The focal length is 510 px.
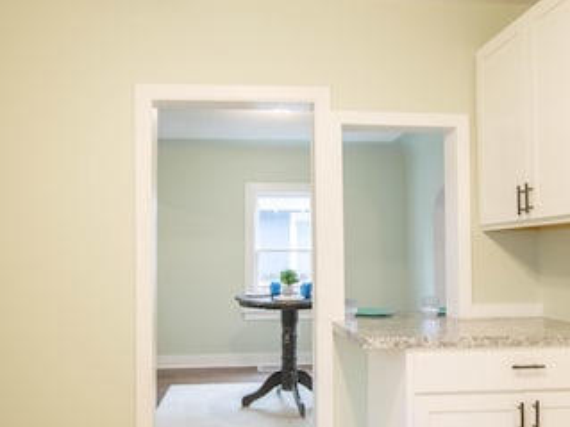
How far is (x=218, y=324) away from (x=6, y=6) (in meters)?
3.98

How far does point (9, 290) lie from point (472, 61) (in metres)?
2.49

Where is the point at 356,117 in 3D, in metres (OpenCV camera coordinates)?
(0.35, -0.47, 2.53)

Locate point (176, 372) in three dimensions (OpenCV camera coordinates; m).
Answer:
(-1.17, 1.71, 5.31)

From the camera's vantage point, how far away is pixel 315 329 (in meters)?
2.45

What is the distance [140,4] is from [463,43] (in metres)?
1.60

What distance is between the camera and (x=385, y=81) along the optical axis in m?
2.58

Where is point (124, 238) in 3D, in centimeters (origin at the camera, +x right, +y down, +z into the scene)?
(-75, 12, 237)

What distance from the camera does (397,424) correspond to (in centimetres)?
189

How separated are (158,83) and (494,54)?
61.6 inches

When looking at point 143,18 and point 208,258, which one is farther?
point 208,258

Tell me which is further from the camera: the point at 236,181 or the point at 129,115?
the point at 236,181

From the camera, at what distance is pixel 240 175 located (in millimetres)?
5811

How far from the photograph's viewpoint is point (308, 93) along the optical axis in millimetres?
2518

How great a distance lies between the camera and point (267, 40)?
253 cm

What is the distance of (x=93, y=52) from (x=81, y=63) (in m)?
0.08

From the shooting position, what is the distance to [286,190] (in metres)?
5.83

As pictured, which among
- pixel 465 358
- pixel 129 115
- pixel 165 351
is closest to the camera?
pixel 465 358

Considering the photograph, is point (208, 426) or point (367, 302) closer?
point (208, 426)

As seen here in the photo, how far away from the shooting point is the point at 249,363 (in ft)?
18.5

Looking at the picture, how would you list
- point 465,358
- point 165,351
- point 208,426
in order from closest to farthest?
1. point 465,358
2. point 208,426
3. point 165,351

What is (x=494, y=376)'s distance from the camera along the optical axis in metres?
1.85

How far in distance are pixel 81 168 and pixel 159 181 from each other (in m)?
3.39
